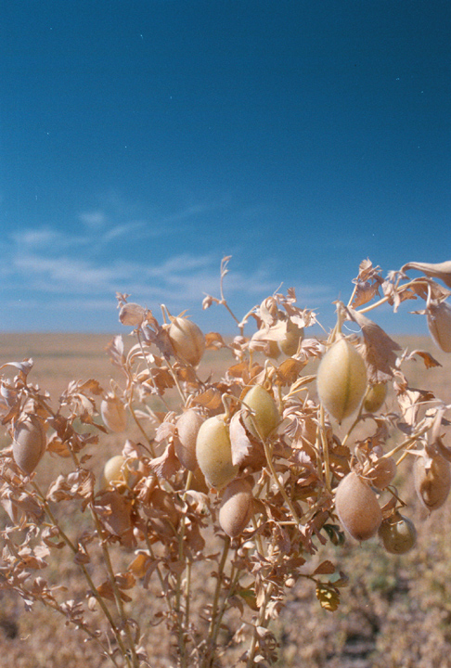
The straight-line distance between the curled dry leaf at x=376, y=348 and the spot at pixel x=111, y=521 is 0.141 meters.
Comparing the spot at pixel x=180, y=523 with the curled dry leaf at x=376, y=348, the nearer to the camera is the curled dry leaf at x=376, y=348.
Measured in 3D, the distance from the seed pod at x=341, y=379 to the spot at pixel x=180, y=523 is 0.124 meters.
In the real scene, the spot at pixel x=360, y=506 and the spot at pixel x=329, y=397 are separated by 0.045 meters, point to point.
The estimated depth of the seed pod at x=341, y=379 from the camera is 0.206 meters.
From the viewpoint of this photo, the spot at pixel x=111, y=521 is 0.272 meters away.
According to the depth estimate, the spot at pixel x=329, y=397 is 0.209 meters from the camera.
